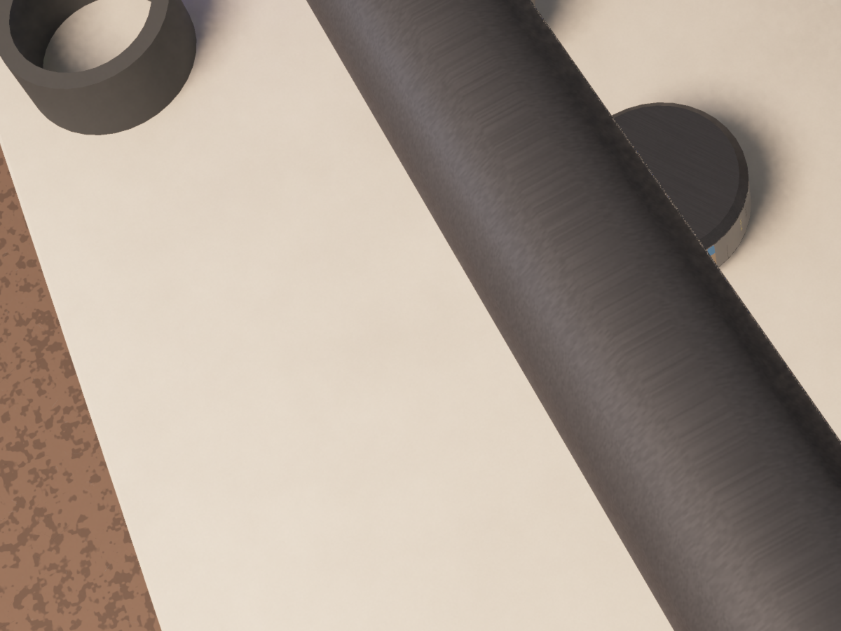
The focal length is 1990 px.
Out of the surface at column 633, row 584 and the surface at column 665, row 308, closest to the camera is the surface at column 665, row 308.
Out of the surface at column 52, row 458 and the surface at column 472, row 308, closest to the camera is the surface at column 472, row 308.
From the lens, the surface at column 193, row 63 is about 104.7 cm away.
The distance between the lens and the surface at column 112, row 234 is 101.4 cm.
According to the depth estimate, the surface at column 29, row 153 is 104.4 cm from the camera.
